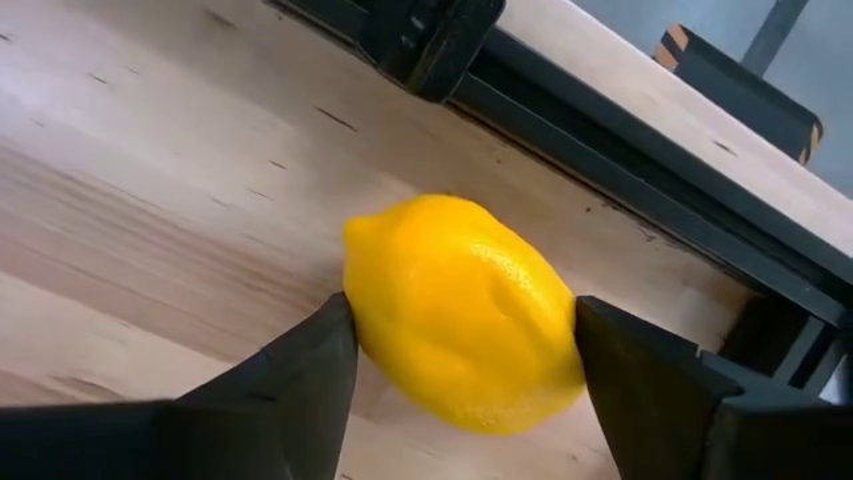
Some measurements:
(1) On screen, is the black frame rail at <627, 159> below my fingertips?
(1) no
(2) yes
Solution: 1
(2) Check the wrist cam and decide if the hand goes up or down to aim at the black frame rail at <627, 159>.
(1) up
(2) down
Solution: 1
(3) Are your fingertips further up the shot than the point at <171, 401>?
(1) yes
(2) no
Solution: 1
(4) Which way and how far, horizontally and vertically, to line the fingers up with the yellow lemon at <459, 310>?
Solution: 0.2 inches to the left and 0.4 inches up
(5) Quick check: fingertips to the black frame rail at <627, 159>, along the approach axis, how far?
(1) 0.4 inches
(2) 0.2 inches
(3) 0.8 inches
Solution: 3
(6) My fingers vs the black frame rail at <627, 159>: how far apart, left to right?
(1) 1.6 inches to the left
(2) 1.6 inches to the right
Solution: 2
